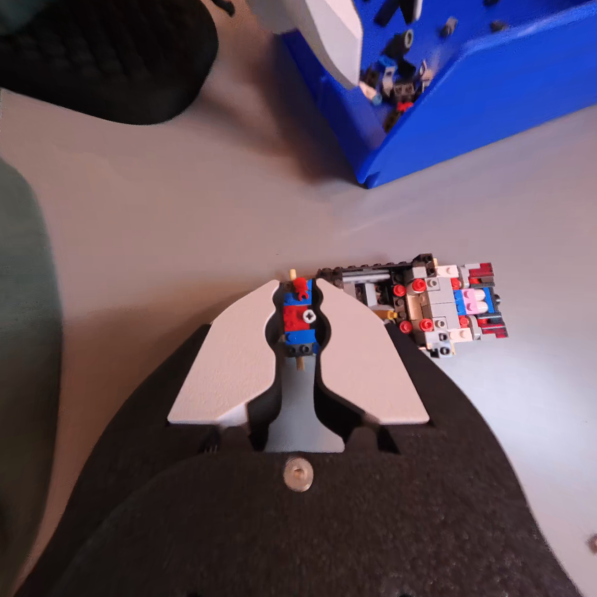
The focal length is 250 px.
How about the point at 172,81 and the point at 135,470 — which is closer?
the point at 135,470

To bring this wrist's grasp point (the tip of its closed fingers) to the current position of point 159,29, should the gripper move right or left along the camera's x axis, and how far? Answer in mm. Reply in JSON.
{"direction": "left", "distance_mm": 104}

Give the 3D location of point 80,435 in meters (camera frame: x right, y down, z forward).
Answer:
(-0.132, 0.083, 0.152)

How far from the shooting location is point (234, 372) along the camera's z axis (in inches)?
2.99

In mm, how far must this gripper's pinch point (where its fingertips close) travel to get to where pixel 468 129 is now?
145

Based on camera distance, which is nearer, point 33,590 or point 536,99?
point 33,590

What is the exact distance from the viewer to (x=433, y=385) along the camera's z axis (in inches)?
2.83

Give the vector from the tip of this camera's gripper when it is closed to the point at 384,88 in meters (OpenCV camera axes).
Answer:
(0.069, -0.160, 0.057)

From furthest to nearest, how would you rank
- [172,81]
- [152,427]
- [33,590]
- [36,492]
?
[172,81]
[36,492]
[152,427]
[33,590]

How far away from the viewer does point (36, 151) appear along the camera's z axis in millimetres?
186

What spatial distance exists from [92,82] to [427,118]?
8.99 inches

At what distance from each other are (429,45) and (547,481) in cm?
34.2

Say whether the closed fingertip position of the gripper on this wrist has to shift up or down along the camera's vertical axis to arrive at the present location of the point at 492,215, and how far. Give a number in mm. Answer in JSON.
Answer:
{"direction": "up", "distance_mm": 55}

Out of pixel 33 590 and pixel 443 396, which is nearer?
pixel 33 590

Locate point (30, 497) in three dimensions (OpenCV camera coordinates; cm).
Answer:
(-14.2, 10.5, 13.2)

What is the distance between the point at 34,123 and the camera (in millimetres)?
191

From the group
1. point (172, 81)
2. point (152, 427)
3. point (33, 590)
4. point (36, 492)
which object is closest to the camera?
point (33, 590)

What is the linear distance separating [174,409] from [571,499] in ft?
0.788

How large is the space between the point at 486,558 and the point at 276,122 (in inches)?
9.74

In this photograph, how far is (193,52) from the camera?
0.191 metres

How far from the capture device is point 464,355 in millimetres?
170

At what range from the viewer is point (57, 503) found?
144 mm

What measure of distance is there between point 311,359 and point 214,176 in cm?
15.3

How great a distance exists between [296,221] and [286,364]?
102mm

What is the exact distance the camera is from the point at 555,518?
153 millimetres

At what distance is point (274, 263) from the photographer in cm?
17.7

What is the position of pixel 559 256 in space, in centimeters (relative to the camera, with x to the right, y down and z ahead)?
(19.4, -3.1, 18.6)
